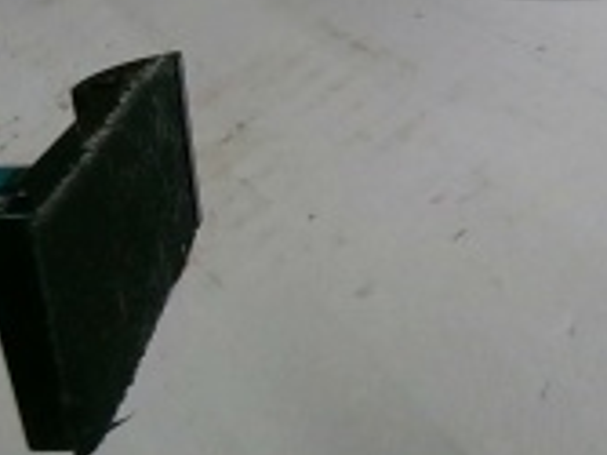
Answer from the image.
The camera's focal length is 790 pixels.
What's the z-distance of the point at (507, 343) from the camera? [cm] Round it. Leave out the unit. 20
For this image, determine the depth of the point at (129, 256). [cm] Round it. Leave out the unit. 9
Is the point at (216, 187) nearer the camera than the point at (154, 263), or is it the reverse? point at (154, 263)
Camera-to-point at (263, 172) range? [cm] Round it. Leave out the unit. 25
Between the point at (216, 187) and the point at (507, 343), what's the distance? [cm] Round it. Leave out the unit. 10
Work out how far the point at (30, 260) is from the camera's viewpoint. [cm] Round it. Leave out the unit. 7
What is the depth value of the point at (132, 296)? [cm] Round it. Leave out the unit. 9
